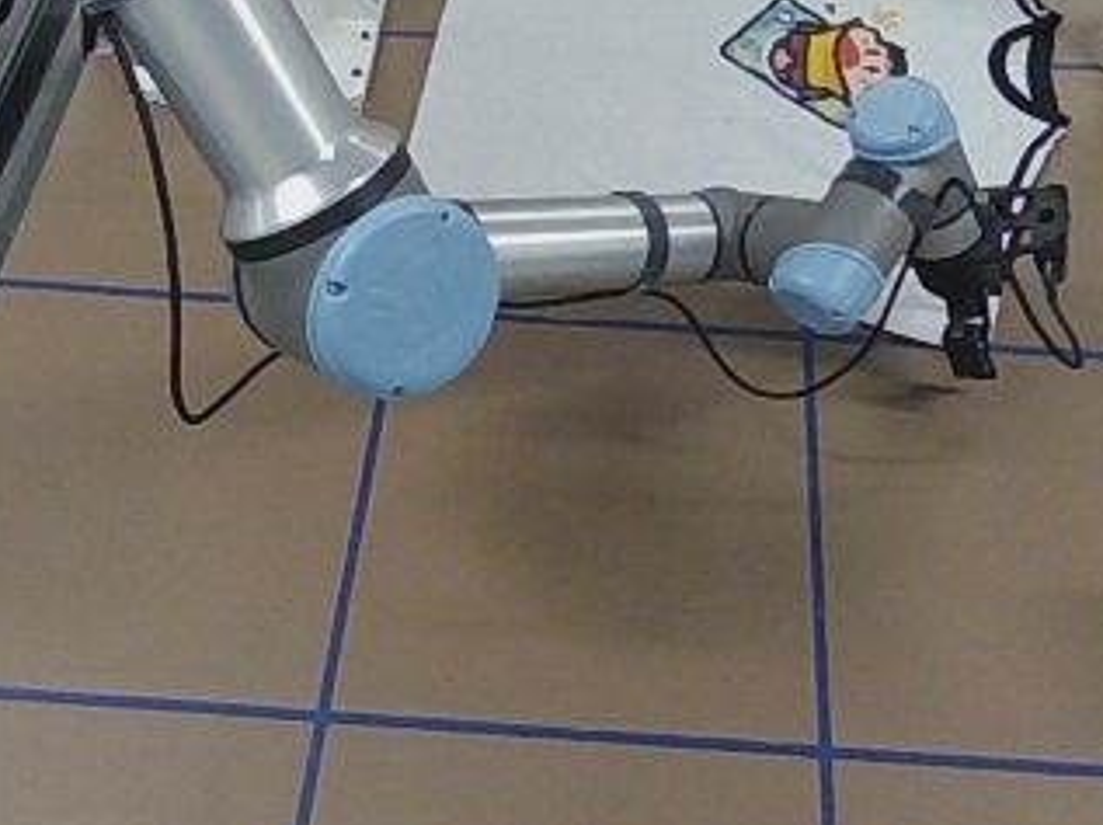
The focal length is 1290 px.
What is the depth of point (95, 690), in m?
1.036
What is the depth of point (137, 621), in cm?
107.2
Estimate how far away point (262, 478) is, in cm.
115.0
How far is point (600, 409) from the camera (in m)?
1.193
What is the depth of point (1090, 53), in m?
1.467
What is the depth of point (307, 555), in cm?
110.7
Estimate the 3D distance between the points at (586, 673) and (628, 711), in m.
0.046
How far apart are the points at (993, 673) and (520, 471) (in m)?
0.432
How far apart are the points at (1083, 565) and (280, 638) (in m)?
0.684
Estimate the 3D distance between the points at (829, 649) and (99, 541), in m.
0.630
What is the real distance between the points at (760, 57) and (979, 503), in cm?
58.7
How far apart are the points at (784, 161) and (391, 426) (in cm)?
51.3
